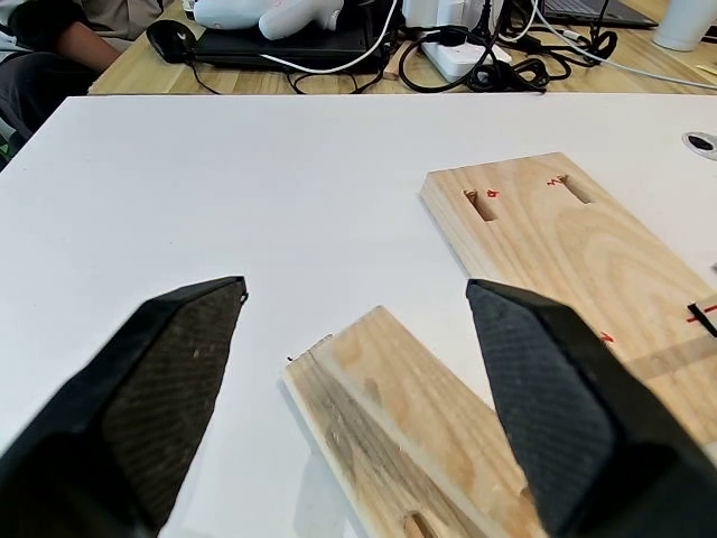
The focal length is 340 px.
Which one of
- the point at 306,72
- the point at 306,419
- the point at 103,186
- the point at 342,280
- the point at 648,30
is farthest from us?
the point at 648,30

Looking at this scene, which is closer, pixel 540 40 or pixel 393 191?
pixel 393 191

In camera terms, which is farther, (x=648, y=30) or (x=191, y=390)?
(x=648, y=30)

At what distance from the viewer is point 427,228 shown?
303mm

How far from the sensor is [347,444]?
17.3 cm

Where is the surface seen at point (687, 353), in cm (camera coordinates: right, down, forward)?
(19.6, 4.5, 20.0)

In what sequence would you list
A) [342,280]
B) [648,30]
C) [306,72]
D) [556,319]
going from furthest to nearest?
[648,30] > [306,72] > [342,280] > [556,319]

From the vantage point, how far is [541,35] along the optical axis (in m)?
0.61

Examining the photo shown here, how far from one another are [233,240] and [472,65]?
1.367ft

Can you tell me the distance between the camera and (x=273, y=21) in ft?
1.57

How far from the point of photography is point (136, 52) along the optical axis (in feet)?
1.80

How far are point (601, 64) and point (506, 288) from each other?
0.67 m

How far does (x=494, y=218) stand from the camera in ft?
0.92

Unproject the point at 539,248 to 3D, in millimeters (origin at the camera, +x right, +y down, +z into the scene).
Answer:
(137, -22, 255)

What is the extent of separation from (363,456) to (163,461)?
127 mm

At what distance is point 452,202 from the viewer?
28.9cm

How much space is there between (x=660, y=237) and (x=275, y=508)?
0.37 meters

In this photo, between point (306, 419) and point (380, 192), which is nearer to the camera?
point (306, 419)

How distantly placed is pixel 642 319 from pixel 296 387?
219mm

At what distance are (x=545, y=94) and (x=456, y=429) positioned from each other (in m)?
0.47

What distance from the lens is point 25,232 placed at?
0.29 meters

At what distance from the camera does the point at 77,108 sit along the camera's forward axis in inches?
16.59

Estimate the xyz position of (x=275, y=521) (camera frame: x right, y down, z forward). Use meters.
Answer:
(-0.041, 0.123, 0.171)
